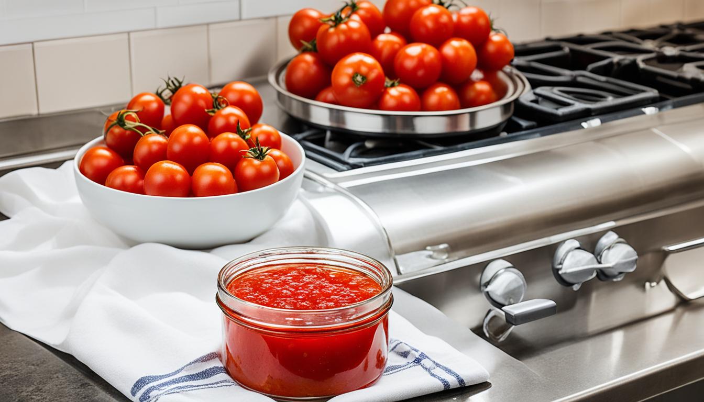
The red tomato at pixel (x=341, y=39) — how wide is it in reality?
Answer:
About 0.06 metres.
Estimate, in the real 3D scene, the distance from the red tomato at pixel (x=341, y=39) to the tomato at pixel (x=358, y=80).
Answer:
About 0.07 metres.
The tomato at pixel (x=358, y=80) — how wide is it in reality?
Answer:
About 0.06 metres.
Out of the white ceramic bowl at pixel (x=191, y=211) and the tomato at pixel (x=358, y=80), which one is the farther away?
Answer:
The tomato.
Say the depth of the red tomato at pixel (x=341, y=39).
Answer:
About 1.51 metres.
